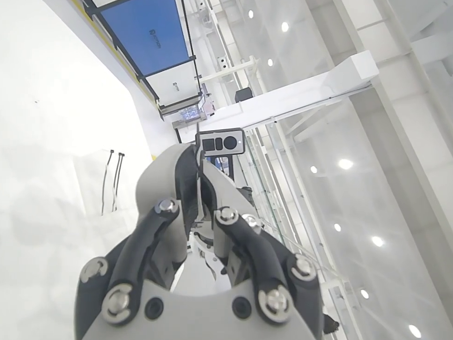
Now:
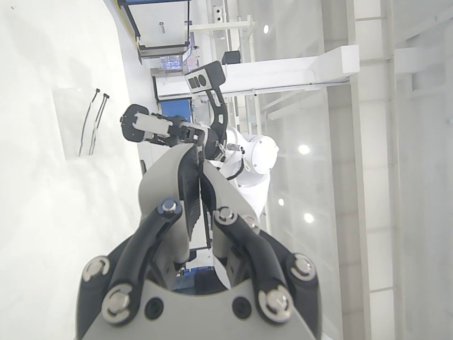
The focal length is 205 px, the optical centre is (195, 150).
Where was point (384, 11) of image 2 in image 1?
[385, 14]
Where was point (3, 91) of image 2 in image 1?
[28, 167]
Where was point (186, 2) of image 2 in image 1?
[192, 61]
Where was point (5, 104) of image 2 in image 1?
[30, 178]
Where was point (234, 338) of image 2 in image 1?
on the gripper
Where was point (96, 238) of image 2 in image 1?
hidden
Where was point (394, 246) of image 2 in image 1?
out of view
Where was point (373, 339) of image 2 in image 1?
out of view
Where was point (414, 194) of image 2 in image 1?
out of view
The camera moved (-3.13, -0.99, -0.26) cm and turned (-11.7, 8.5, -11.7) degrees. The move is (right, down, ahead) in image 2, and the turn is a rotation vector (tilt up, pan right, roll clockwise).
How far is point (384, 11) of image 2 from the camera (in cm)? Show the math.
Same point in image 1: (385, 14)
Lens distortion: small
With the camera's turn undone = (385, 14) rotated by (11.7, -8.5, 11.7) degrees = (383, 11)
Shift in x = 383 - 384 = -1 px, too small to triangulate
Depth: about 341.7 cm
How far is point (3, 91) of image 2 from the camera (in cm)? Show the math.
Same point in image 1: (28, 167)
Lens distortion: small
With the camera's turn undone = (28, 167) rotated by (11.7, -8.5, 11.7) degrees = (-30, 81)
Shift in x = -30 - 3 = -33 px
Pixels from centre = -30 - 195 = -225 px
Depth = (focal length * move right - pixels from centre * move ahead) / shift = (205 * (-3.13) - (-225) * (-0.26)) / (-33) = (-641.65 - 58.5) / (-33) = -700.15 / (-33) = 21.2 cm
